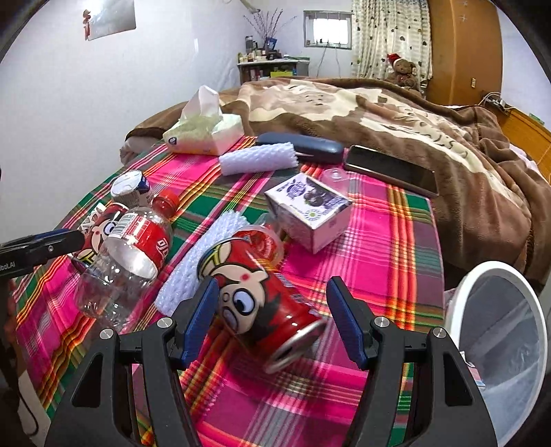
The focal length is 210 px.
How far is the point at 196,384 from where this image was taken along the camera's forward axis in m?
0.113

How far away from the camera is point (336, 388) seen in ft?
0.353

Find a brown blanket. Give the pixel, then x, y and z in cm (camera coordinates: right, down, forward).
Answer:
(413,124), at (55.1, -40.0, 60.6)

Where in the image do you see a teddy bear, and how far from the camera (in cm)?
(401, 71), 144.1 cm

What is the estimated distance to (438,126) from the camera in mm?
708

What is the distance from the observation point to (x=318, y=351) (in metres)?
0.129

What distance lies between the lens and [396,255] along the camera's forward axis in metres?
0.180

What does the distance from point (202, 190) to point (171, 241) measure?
0.361 ft

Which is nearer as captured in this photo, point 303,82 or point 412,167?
point 412,167

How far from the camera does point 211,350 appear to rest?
13.3cm

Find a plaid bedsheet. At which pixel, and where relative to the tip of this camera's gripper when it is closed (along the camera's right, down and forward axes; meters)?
(396, 241), offset (0.129, -0.023, 0.063)

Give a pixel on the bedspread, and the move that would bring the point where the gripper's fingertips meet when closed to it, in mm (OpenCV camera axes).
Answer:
(379, 248), offset (106, -17, 59)

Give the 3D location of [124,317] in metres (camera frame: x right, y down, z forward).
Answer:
(-0.132, 0.081, 0.147)

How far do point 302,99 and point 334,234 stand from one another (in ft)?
3.012

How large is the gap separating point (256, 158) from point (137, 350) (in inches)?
10.36

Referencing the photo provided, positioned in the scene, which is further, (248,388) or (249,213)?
(249,213)

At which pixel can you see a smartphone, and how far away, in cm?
(393,170), 27.3 cm

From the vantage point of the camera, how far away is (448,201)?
0.379 m

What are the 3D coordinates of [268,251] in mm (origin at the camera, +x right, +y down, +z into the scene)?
(-2, 18, 163)

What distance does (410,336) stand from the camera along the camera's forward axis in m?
0.065

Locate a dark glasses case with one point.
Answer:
(303, 146)

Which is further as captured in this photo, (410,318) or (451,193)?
(451,193)

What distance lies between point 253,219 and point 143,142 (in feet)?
2.105
